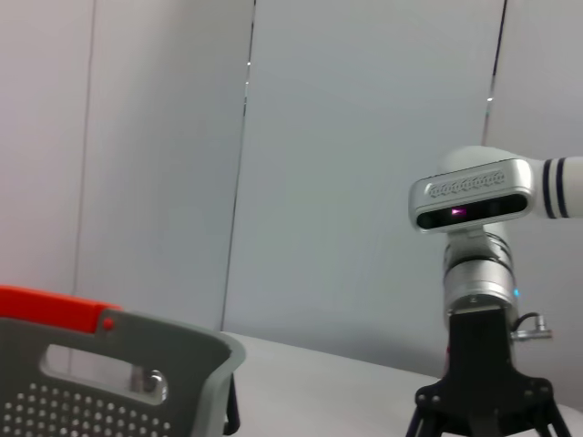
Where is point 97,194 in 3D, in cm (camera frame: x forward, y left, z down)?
(61.4, 20.7, -3.1)

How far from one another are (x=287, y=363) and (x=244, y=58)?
1.613 ft

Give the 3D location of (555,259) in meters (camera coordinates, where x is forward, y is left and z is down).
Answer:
(0.865, -0.416, 0.057)

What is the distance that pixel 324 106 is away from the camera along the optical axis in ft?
2.973

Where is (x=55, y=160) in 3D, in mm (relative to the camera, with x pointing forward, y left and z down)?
(546, 225, -60)

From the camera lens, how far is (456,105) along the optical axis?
86.8cm

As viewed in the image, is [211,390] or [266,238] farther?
[266,238]

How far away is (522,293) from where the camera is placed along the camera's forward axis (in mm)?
880

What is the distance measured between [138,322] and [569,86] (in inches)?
28.83

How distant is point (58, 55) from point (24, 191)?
0.434 ft

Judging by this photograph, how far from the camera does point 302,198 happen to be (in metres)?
0.935

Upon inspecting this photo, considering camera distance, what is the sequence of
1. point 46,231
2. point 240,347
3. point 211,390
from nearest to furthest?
point 211,390 → point 240,347 → point 46,231

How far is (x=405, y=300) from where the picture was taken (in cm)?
92.2

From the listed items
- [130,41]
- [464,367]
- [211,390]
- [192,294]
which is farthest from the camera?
[192,294]

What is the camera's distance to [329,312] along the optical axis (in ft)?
3.122

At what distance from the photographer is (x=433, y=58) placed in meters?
0.866

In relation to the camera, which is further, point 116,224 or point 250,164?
point 250,164

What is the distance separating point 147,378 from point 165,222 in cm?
24.8

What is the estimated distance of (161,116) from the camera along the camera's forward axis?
707mm

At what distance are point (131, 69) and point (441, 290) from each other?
22.95 inches

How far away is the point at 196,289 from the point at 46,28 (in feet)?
1.564

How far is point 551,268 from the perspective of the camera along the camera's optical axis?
868 mm

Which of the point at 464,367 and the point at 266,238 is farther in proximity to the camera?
the point at 266,238
